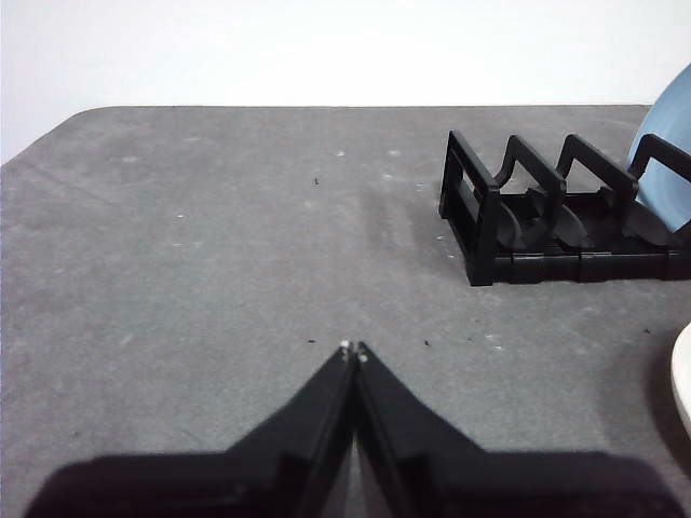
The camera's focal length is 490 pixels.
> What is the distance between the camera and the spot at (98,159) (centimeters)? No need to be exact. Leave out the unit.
55
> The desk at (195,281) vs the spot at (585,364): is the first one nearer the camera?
no
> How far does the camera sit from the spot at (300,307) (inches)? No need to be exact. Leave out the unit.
13
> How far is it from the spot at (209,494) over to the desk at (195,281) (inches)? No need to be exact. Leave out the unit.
13
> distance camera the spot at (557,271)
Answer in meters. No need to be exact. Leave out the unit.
0.37
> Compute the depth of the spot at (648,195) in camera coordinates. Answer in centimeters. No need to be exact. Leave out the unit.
45
